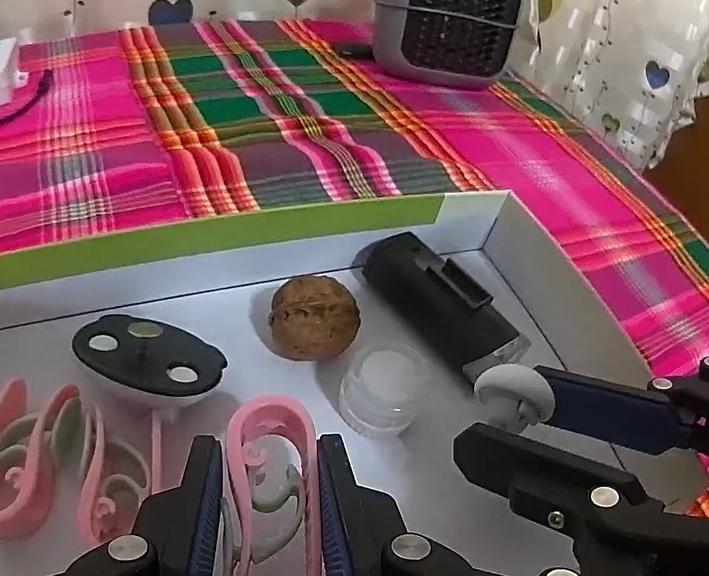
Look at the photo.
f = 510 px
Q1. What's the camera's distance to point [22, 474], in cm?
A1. 10.2

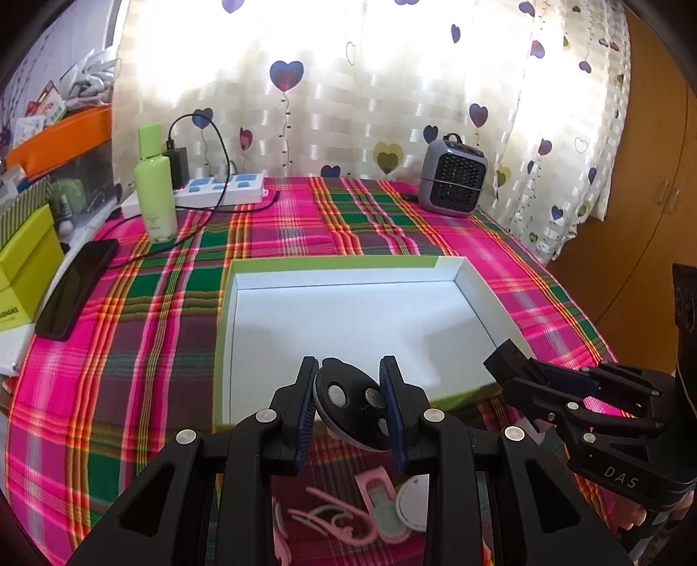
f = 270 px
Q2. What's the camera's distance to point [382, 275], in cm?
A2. 26.5

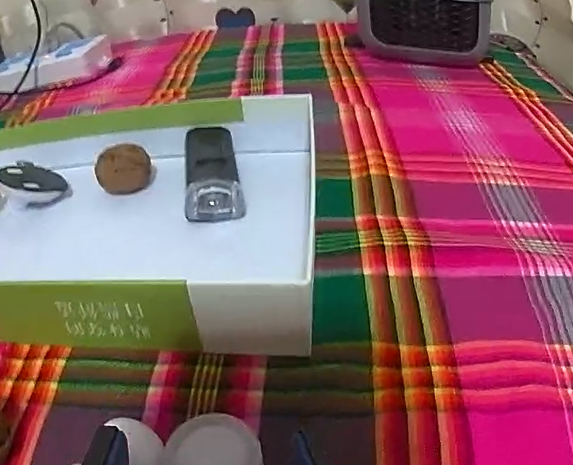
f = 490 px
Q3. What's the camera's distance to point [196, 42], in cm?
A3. 50.1

